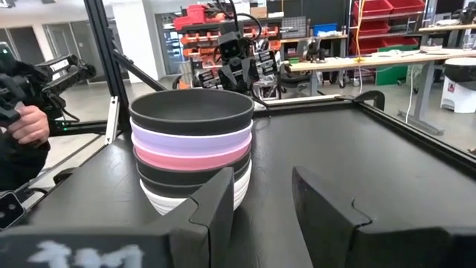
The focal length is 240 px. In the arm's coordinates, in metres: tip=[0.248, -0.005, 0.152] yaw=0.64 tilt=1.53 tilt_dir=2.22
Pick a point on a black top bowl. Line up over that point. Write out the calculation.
Black top bowl: at (189, 112)
Where the gripper would land: below the image
Gap right in the image ≈ -0.087 m
Gap up in the image ≈ 0.242 m
Image right, in the arm's axes = (cos(yaw), sin(yaw)) = (cos(0.64), sin(0.64)) = (0.802, 0.597)
Image up, in the arm's axes = (-sin(yaw), cos(yaw)) = (-0.597, 0.802)
Move = gap right · image right + gap up · image up = -0.087 · (0.802, 0.597) + 0.242 · (-0.597, 0.802) = (-0.214, 0.142) m
Goal = tip + move = (0.248, -0.005) + (-0.214, 0.142) = (0.034, 0.137) m
Distance to move = √((-0.214)² + 0.142²) = 0.257 m
Lined up before moving (within 0.02 m)? 0.257 ≥ 0.02, so no
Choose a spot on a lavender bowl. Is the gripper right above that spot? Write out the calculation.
Lavender bowl: at (164, 144)
Where the gripper would land: below the image
Gap right in the image ≈ -0.088 m
Gap up in the image ≈ 0.123 m
Image right, in the arm's axes = (cos(yaw), sin(yaw)) = (cos(0.64), sin(0.64)) = (0.802, 0.597)
Image up, in the arm's axes = (-sin(yaw), cos(yaw)) = (-0.597, 0.802)
Move = gap right · image right + gap up · image up = -0.088 · (0.802, 0.597) + 0.123 · (-0.597, 0.802) = (-0.144, 0.046) m
Goal = tip + move = (0.248, -0.005) + (-0.144, 0.046) = (0.104, 0.041) m
Distance to move = √((-0.144)² + 0.046²) = 0.151 m
Lined up (within 0.02 m)? 0.151 ≥ 0.02, so no
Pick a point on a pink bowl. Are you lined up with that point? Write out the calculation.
Pink bowl: at (164, 161)
Where the gripper would land: below the image
Gap right in the image ≈ -0.092 m
Gap up in the image ≈ 0.124 m
Image right, in the arm's axes = (cos(yaw), sin(yaw)) = (cos(0.64), sin(0.64)) = (0.802, 0.597)
Image up, in the arm's axes = (-sin(yaw), cos(yaw)) = (-0.597, 0.802)
Move = gap right · image right + gap up · image up = -0.092 · (0.802, 0.597) + 0.124 · (-0.597, 0.802) = (-0.148, 0.045) m
Goal = tip + move = (0.248, -0.005) + (-0.148, 0.045) = (0.100, 0.040) m
Distance to move = √((-0.148)² + 0.045²) = 0.155 m
Lined up (within 0.02 m)? 0.155 ≥ 0.02, so no
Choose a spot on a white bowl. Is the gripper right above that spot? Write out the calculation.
White bowl: at (164, 204)
Where the gripper would land: below the image
Gap right in the image ≈ -0.104 m
Gap up in the image ≈ 0.125 m
Image right, in the arm's axes = (cos(yaw), sin(yaw)) = (cos(0.64), sin(0.64)) = (0.802, 0.597)
Image up, in the arm's axes = (-sin(yaw), cos(yaw)) = (-0.597, 0.802)
Move = gap right · image right + gap up · image up = -0.104 · (0.802, 0.597) + 0.125 · (-0.597, 0.802) = (-0.158, 0.038) m
Goal = tip + move = (0.248, -0.005) + (-0.158, 0.038) = (0.090, 0.033) m
Distance to move = √((-0.158)² + 0.038²) = 0.163 m
Lined up (within 0.02 m)? 0.163 ≥ 0.02, so no
